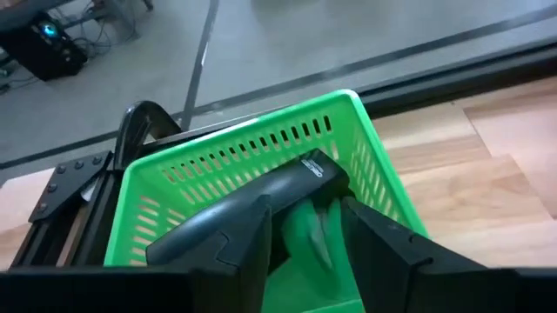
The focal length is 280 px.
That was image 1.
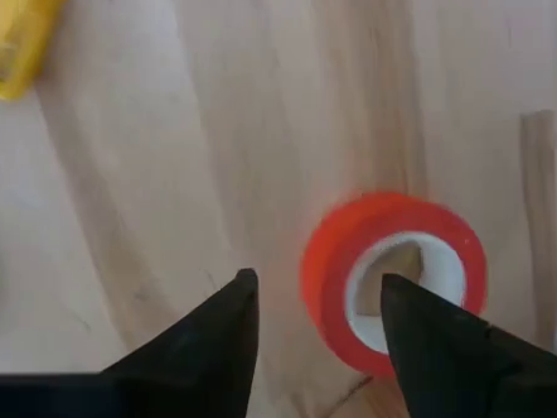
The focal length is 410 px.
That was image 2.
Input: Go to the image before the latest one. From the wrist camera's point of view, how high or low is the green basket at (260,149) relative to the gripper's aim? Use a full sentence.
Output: The up/down offset of the green basket at (260,149) from the tool axis, in the gripper's own frame, is 0.3 centimeters up.
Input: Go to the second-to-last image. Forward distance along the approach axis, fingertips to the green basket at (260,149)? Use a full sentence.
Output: The gripper's remaining advance to be level with the green basket at (260,149) is 6.4 centimeters.
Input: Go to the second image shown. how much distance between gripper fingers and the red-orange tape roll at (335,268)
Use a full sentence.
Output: The distance separating the red-orange tape roll at (335,268) from the fingertips is 1.3 centimeters.
